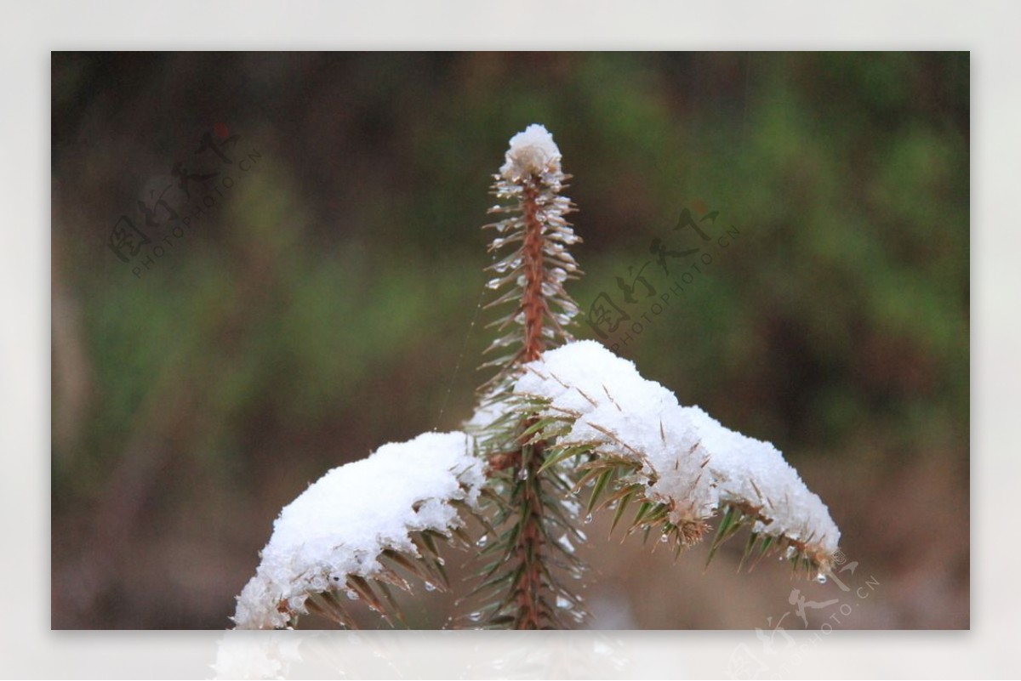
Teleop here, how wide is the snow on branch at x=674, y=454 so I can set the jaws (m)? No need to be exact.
Approx. 0.05 meters
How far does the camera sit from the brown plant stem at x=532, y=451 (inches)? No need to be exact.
Approx. 22 inches
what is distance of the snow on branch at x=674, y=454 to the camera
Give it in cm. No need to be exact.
Approx. 53 centimeters
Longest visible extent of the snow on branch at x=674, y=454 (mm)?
Approx. 133 millimeters
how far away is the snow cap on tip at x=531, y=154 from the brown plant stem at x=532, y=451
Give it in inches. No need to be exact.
Approx. 4 inches
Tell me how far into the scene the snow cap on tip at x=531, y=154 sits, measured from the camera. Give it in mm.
Approx. 550 millimeters
